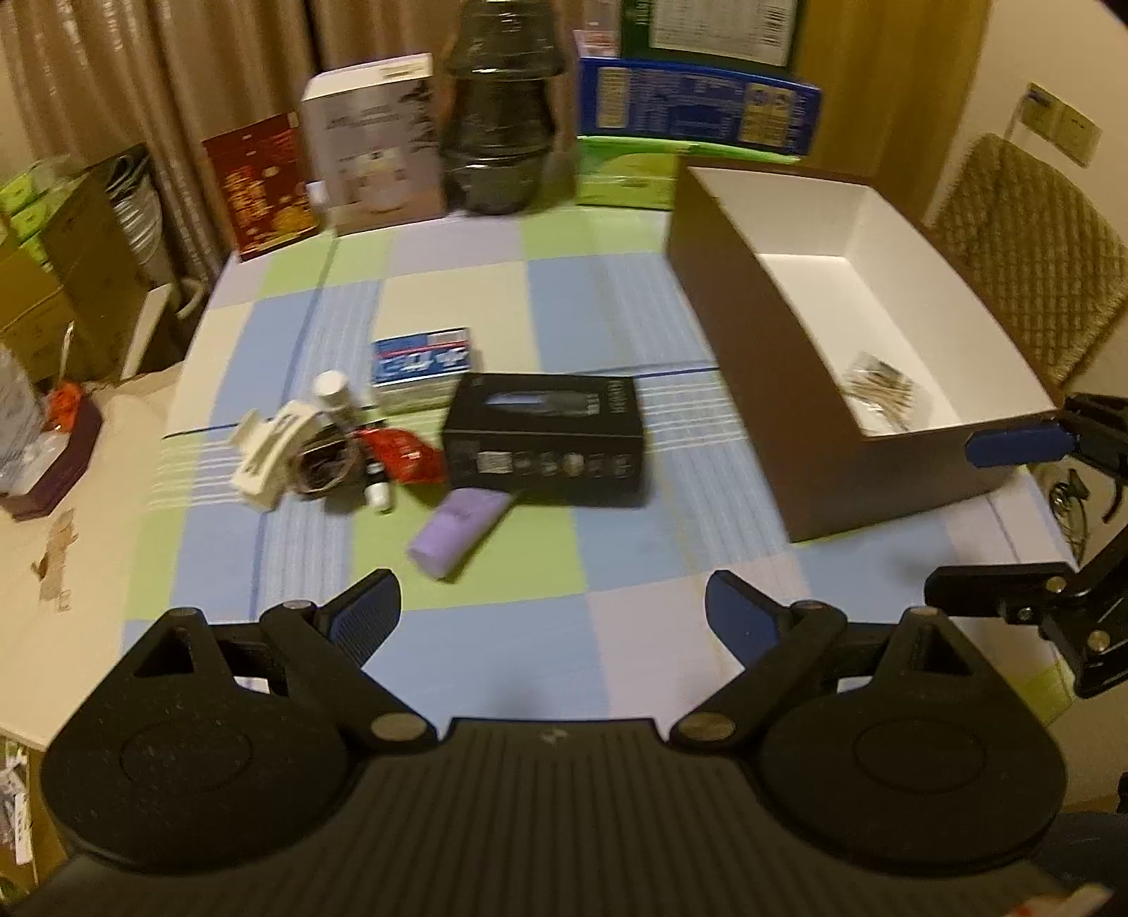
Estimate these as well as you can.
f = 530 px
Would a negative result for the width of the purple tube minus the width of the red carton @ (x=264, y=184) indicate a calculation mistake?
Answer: no
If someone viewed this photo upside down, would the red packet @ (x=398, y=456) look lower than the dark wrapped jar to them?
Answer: no
